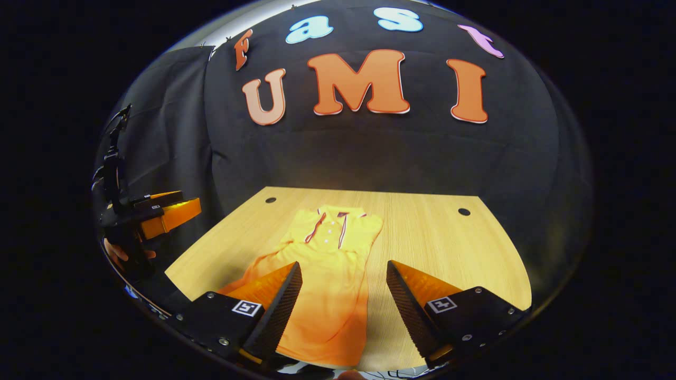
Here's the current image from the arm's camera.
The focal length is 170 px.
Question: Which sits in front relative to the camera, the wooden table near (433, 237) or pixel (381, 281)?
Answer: pixel (381, 281)

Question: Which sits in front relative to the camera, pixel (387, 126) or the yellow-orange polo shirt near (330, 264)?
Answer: yellow-orange polo shirt near (330, 264)

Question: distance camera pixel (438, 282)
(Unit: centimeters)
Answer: 9.1

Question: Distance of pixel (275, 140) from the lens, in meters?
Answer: 0.721

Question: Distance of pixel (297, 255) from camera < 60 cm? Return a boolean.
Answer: True

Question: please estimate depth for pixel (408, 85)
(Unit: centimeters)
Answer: 43.6

